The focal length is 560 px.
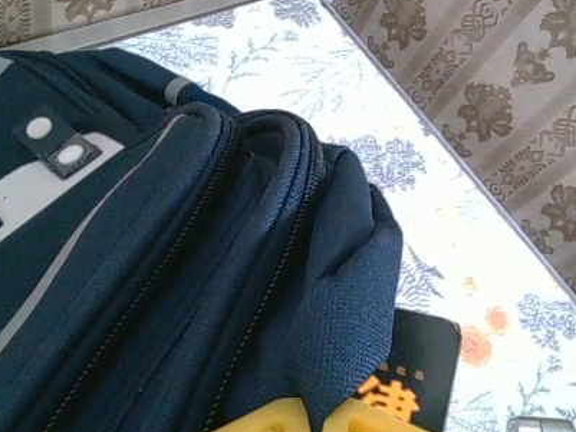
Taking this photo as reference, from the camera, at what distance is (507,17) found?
1.750 ft

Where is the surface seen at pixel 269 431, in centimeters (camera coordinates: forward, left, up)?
(7.9, 0.3, -3.1)

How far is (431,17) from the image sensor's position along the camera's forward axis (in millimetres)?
599

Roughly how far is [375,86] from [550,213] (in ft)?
0.76

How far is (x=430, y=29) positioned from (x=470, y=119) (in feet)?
0.36

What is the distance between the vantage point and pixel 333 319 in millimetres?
93

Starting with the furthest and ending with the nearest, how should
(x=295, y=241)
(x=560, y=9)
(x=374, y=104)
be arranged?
(x=374, y=104) → (x=560, y=9) → (x=295, y=241)

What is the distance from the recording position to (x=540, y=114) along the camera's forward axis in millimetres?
549

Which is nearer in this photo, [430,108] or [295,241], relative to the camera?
[295,241]

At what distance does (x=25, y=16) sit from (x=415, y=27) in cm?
39.3

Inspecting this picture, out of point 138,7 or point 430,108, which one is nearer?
point 138,7

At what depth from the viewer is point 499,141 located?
0.60 m

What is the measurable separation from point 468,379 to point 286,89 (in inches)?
12.24

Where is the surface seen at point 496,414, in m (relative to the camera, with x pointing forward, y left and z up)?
(0.450, -0.171, -0.163)

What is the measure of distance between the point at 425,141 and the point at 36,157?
374mm

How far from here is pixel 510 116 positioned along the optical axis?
1.891ft

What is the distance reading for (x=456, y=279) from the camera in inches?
19.75

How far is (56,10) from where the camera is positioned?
19.13 inches

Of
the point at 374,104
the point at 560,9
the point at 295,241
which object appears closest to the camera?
the point at 295,241

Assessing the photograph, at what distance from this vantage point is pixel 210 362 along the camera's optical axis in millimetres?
118

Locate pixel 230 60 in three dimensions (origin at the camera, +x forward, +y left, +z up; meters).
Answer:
(0.536, 0.054, 0.148)

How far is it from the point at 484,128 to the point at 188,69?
0.32 metres
